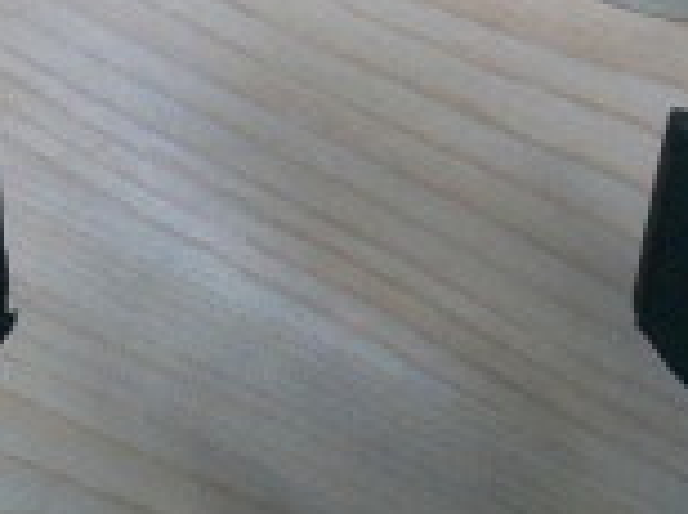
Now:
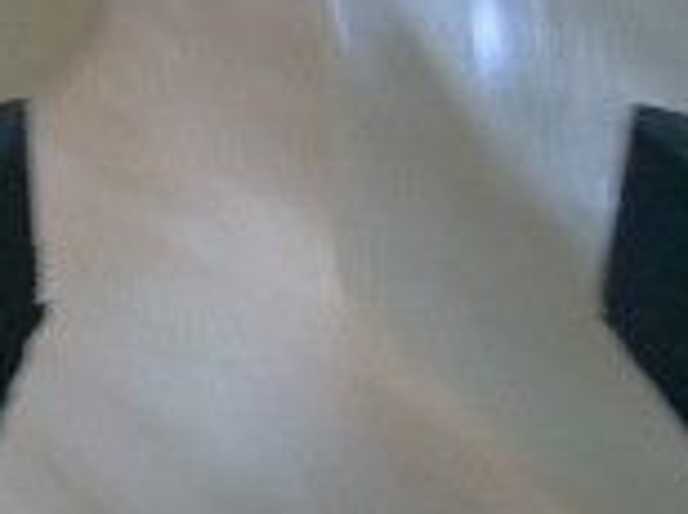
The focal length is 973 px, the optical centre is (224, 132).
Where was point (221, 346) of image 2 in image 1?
out of view
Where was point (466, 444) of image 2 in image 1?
out of view
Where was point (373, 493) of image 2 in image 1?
out of view
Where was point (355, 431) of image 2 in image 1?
out of view
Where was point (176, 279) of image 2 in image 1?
out of view
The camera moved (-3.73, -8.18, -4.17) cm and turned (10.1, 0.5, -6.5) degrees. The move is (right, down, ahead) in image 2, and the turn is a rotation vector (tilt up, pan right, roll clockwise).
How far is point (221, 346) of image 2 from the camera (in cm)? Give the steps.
Match in image 1: out of view, so can't triangulate
Estimated depth ≈ 24.5 cm
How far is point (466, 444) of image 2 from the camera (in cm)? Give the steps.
Match in image 1: out of view, so can't triangulate
Estimated depth ≈ 22.3 cm
